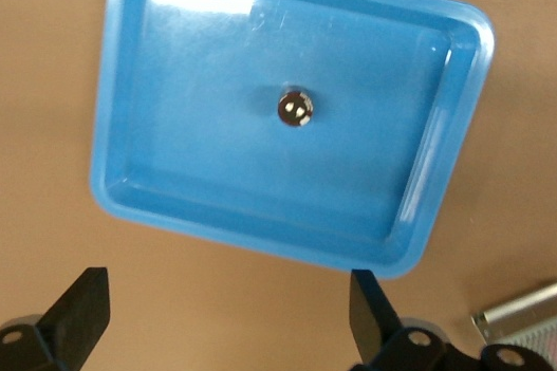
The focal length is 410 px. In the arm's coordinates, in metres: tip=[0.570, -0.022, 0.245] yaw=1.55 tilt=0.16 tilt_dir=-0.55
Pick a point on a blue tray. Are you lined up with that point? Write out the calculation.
Blue tray: pixel (212, 34)
Spot straight below the gripper: (265, 141)
Offset right in the image ≈ -0.048 m
Offset up in the image ≈ 0.105 m
Image right, in the arm's axes = (cos(yaw), sin(yaw)) = (cos(1.55), sin(1.55)) = (0.021, 1.000)
Image up, in the arm's axes = (-sin(yaw), cos(yaw)) = (-1.000, 0.021)
Move = offset right * image right + offset up * image up = -0.048 * (0.021, 1.000) + 0.105 * (-1.000, 0.021) = (-0.106, -0.046) m
Target = tip + move = (0.570, -0.022) + (-0.106, -0.046) = (0.464, -0.068) m
Distance to move = sqrt((-0.106)^2 + (-0.046)^2) = 0.116 m
Lined up (within 0.02 m)? 0.116 >= 0.02, so no
